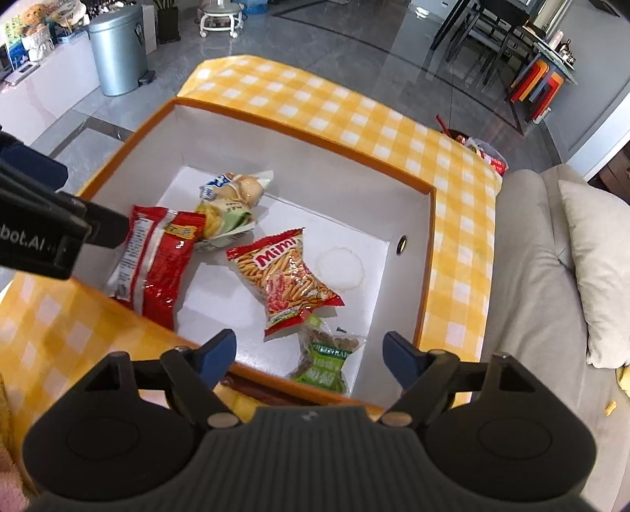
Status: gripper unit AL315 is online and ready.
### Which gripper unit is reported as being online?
AL315

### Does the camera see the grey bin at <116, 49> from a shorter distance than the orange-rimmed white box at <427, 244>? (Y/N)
N.

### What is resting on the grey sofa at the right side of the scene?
A pale cushion

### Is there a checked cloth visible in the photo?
Yes, a yellow and white checked cloth is visible.

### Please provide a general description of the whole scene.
A white box with an orange-brown rim sits on a table covered with a yellow and white checked cloth, and it holds several snack packets. Black gripper parts appear in the foreground and at the left edge. A grey sofa, a cylindrical bin and a shiny grey tiled floor are visible around the table.

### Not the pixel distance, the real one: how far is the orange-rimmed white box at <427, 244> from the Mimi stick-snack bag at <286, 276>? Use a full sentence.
In the real scene, the orange-rimmed white box at <427, 244> and the Mimi stick-snack bag at <286, 276> are separated by 13.0 cm, point to point.

